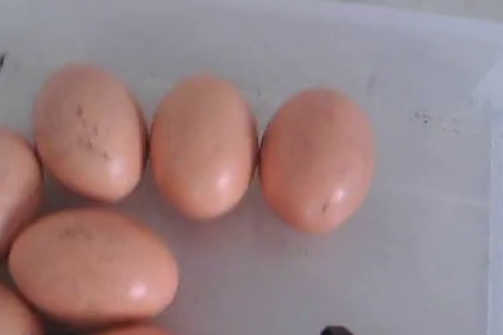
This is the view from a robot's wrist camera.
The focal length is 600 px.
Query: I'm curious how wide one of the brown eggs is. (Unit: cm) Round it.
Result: 4 cm.
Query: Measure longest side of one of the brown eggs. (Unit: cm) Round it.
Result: 6 cm.
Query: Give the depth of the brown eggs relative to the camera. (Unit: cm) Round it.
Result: 20 cm.
